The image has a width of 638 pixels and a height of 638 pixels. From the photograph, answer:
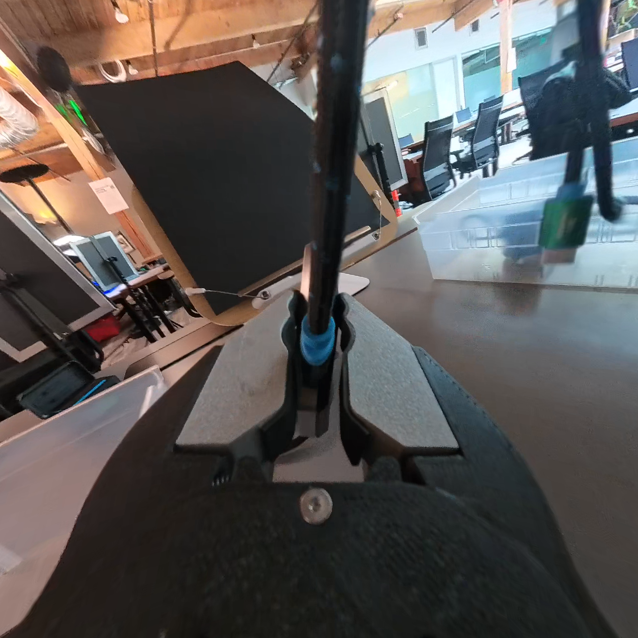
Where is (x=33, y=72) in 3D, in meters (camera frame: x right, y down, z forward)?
(-3.183, -2.745, 2.986)

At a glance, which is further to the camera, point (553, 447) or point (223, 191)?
point (223, 191)

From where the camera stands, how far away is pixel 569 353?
22.6 centimetres

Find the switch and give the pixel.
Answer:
[308,272]

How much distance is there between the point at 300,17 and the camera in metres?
4.39

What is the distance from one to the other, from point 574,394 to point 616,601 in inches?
4.70

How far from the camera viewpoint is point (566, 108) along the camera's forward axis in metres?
1.40

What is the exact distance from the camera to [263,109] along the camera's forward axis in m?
0.44

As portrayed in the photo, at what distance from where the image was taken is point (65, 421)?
221 millimetres

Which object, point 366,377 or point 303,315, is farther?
point 303,315

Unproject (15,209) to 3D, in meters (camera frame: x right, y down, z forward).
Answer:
(-0.608, -0.220, 0.537)

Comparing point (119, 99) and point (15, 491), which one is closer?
point (15, 491)

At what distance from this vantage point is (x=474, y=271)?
0.36m

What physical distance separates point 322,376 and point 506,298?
0.31 meters

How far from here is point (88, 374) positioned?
40.1cm

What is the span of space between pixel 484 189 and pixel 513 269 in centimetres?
22.5

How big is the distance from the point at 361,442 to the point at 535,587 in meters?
0.04

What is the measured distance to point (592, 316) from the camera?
0.820 feet
